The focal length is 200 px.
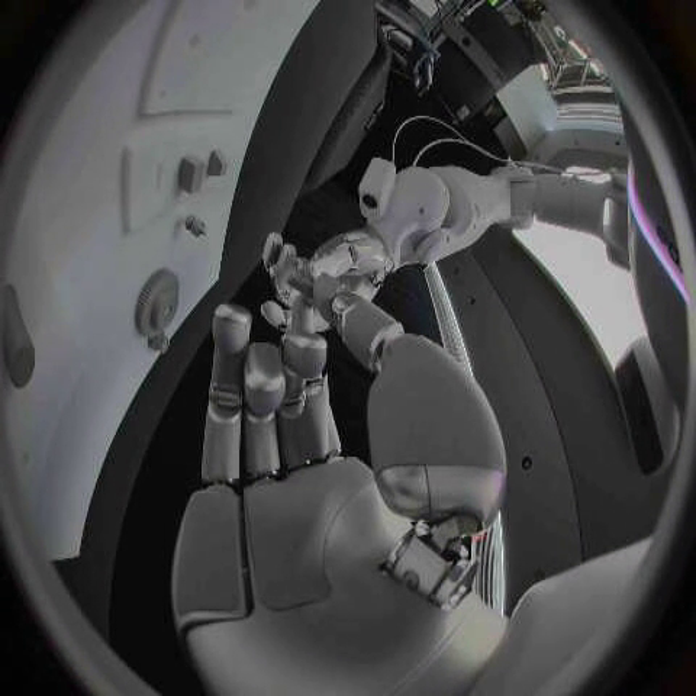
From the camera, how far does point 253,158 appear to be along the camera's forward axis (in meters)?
0.20

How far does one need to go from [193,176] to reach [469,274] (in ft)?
9.16

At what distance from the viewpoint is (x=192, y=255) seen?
188 mm

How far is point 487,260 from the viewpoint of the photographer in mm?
1938

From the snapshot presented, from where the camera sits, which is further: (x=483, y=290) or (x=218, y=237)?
(x=483, y=290)

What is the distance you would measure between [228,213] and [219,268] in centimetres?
9.8

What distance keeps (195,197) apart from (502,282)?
8.387 feet

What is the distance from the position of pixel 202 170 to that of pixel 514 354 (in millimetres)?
2291

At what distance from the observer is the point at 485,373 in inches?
69.12

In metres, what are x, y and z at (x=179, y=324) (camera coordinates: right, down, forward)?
(-0.238, -0.026, 0.220)

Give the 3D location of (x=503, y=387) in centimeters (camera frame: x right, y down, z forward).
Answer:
(158.6, 32.5, 153.6)

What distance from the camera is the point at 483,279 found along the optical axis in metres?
1.97

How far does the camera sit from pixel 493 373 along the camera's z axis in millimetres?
1670

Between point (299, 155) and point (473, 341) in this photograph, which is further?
point (473, 341)

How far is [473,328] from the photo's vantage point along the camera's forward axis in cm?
200.3

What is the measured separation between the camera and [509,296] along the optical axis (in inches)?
64.28

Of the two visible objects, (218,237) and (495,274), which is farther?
(495,274)
